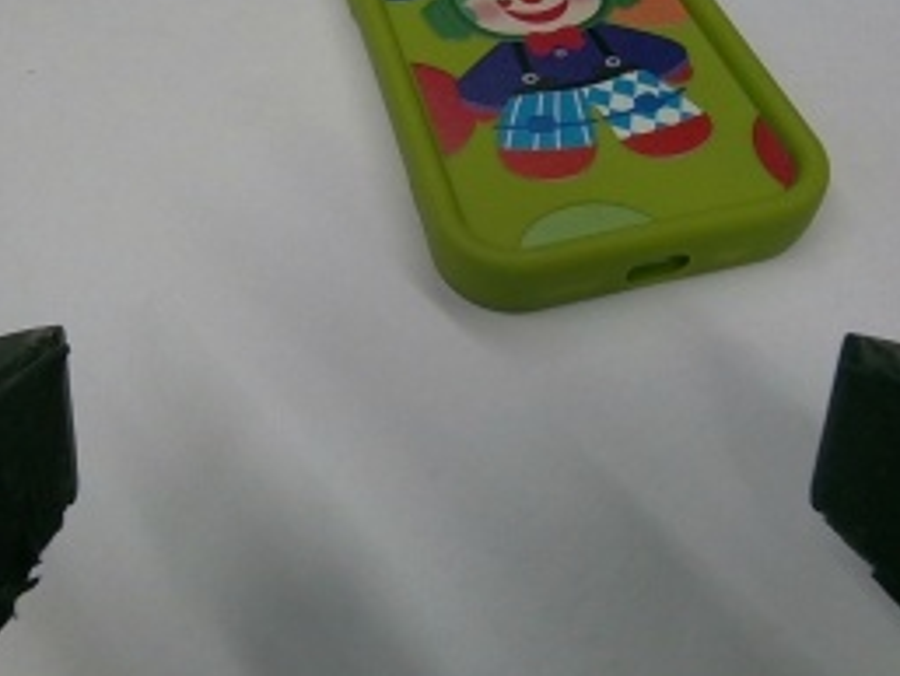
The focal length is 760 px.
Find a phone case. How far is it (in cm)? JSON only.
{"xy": [618, 159], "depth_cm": 14.4}
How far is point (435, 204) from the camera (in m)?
0.14
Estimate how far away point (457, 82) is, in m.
0.16
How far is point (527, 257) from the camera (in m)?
0.13
